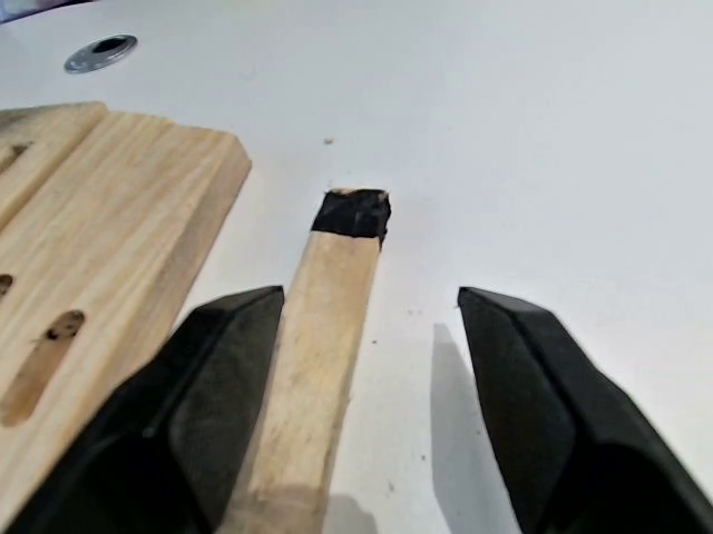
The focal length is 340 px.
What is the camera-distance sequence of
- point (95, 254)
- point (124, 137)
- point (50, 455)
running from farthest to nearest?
point (124, 137) > point (95, 254) > point (50, 455)

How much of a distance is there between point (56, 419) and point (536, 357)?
11.1cm

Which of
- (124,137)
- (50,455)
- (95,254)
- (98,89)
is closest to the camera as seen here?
(50,455)

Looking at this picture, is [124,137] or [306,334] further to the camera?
[124,137]

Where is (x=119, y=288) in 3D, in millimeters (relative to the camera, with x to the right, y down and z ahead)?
(-73, 1, 103)

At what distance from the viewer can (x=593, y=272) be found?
115 millimetres

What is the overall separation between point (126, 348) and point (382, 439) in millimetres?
77

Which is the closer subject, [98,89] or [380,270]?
[380,270]

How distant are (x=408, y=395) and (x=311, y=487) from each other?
3.6 cm

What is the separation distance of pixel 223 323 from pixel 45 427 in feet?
0.183

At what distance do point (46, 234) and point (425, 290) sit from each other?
136mm

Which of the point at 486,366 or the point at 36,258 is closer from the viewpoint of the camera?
the point at 486,366

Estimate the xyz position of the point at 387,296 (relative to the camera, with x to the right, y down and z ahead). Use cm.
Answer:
(1.0, 0.4, 11.9)

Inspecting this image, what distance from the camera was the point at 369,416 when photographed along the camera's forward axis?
9.8cm

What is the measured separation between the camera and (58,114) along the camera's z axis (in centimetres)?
16.4

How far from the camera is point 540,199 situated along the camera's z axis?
0.135 m

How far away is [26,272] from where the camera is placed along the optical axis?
0.110 metres

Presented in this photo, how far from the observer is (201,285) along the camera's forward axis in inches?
5.11

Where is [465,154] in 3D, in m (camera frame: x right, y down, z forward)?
(0.048, -0.059, 0.153)

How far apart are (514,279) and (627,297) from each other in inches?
1.35

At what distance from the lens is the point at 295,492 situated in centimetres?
8.2

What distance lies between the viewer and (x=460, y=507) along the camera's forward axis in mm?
84

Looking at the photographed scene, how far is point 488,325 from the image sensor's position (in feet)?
0.264
